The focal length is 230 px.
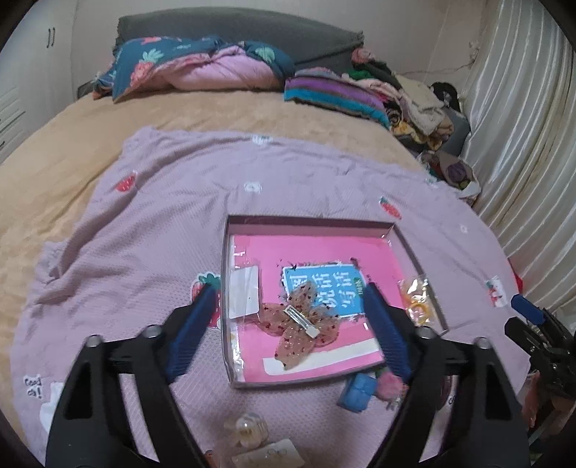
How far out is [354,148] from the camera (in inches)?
28.21

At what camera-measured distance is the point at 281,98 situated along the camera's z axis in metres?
1.003

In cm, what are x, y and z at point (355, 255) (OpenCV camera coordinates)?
(11.3, 3.6, 36.8)

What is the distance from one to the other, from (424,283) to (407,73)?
2.329 meters

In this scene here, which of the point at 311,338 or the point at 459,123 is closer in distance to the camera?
the point at 311,338

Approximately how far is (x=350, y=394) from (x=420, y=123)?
5.998ft

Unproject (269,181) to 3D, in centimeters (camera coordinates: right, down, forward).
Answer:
(-3.7, -10.4, 44.3)

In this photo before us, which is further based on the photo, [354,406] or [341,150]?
[341,150]

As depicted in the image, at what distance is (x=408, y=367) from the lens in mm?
63

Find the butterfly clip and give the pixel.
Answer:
(301, 319)

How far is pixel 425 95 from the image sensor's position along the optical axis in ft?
4.455

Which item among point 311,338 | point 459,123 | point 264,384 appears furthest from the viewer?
point 459,123

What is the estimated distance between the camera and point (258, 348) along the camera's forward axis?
0.235m

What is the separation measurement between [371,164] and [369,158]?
0.060 metres

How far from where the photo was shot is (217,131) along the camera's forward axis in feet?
1.943

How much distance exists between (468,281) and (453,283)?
0.214 ft

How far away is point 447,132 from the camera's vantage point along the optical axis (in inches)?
54.85

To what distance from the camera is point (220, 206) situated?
366mm
